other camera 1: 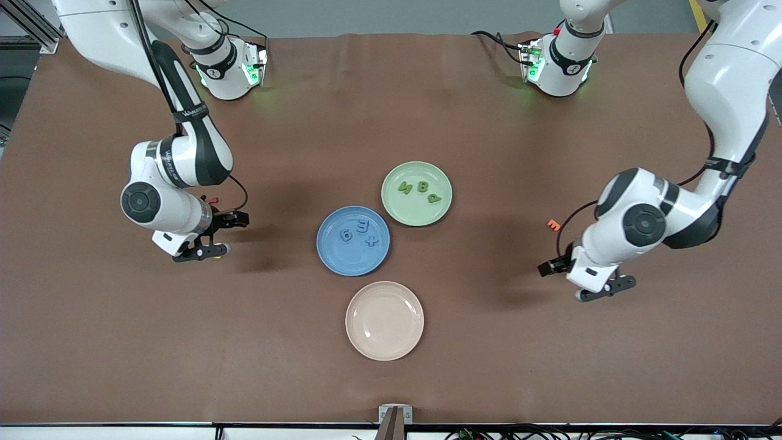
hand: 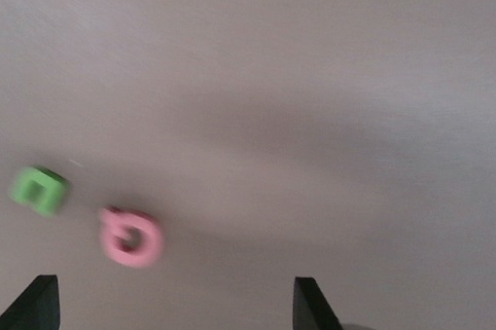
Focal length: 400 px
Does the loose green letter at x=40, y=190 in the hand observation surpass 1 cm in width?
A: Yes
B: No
A
